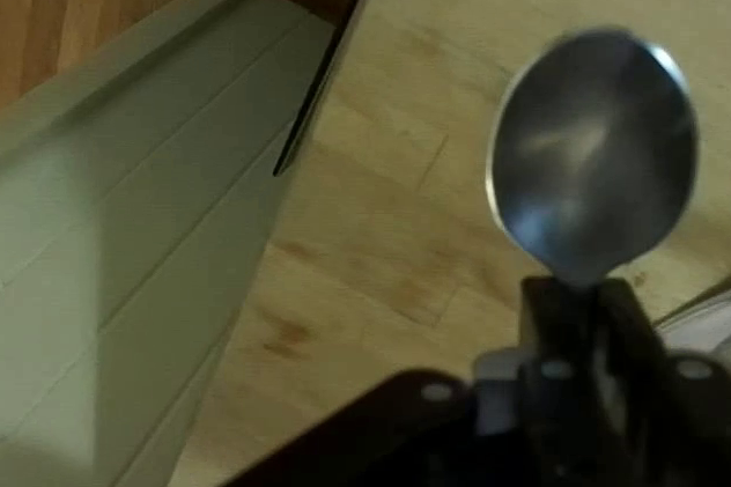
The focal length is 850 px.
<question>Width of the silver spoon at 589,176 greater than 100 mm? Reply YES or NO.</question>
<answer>NO</answer>
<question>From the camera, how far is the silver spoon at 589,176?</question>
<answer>156 mm</answer>
